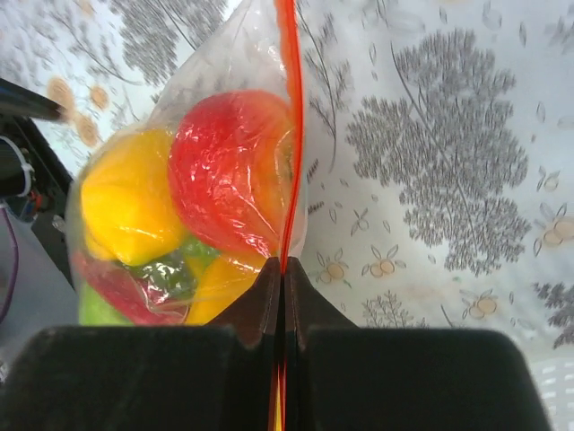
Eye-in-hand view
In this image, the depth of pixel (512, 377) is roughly 3.1 centimetres.
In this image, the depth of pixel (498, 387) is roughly 3.0 centimetres.
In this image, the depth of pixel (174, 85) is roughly 25.7 centimetres.
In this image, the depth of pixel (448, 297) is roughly 21.6 centimetres.
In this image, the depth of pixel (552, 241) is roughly 18.1 centimetres.
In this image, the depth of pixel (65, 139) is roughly 34.2 centimetres.
